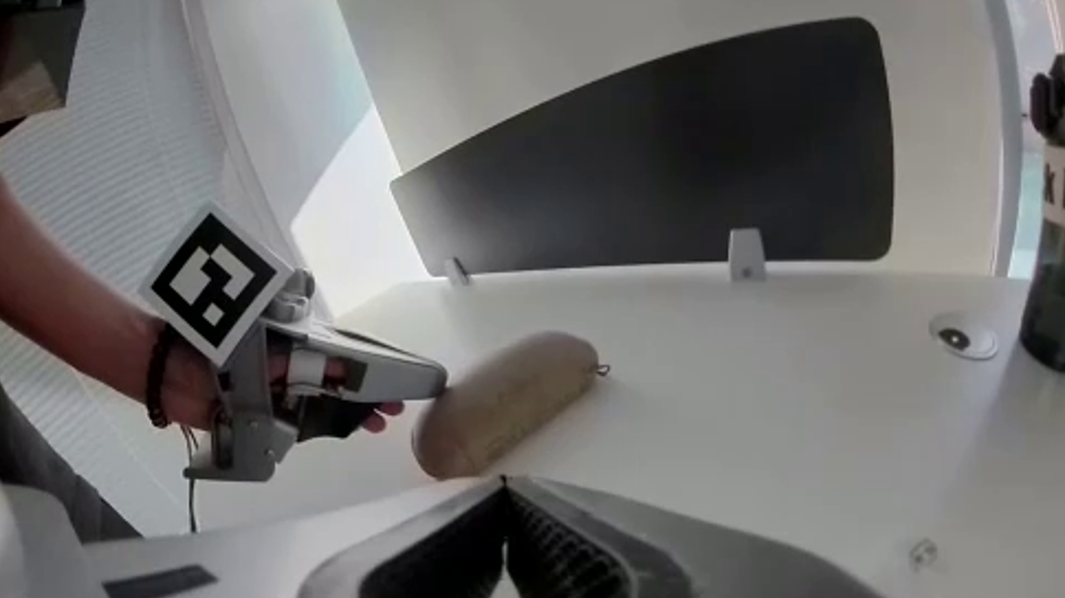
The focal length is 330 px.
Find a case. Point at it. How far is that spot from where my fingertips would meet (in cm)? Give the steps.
Where the fingertips would meet: pixel (489, 466), depth ≈ 10.7 cm
Case: pixel (507, 396), depth ≈ 23.8 cm
Ahead = object depth − fingertip depth = 23.8 − 10.7 = 13.1 cm
Right of the fingertips ≈ 0.5 cm
Down from the fingertips ≈ 1.0 cm
Distance = √(ahead² + right² + down²) = √(13.1² + 0.5² + 1.0²) = 13.1 cm
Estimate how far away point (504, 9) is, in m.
0.485
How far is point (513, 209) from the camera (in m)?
0.504
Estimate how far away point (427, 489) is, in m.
0.238
